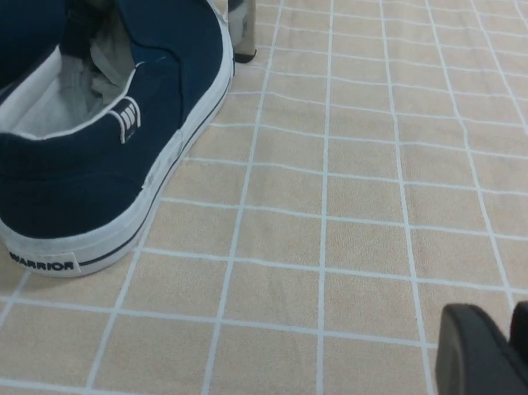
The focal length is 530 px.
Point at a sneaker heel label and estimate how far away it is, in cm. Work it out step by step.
Pixel: (58, 263)
Edge pixels: (15, 261), (77, 262)
Size in pixels = sqrt((77 - 15)^2 + (262 - 261)^2) = 62 px
Actual size: about 2.9 cm
Distance from the camera = focal length * actual size / size in pixels = 530 * 2.9 / 62 = 24.8 cm
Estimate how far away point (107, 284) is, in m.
0.26
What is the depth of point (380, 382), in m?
0.23
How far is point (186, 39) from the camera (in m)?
0.34
